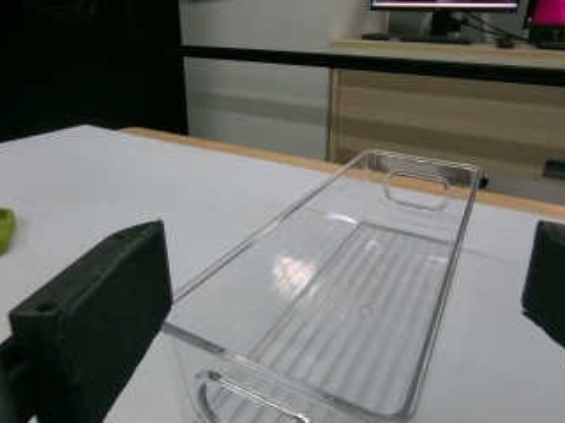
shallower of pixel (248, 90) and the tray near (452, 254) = The tray near (452, 254)
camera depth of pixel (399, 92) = 5 ft
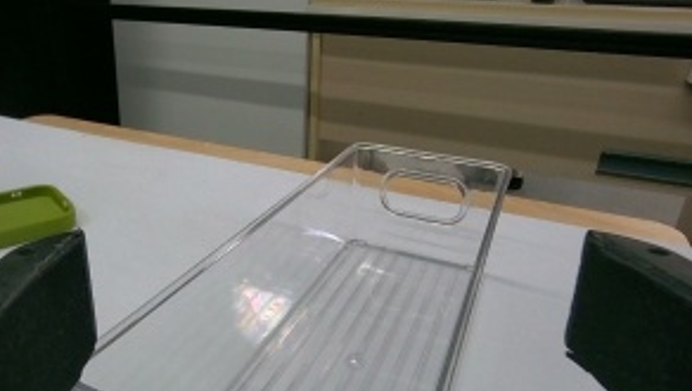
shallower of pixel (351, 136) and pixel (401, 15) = Pixel (401, 15)
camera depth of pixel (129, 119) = 6 ft
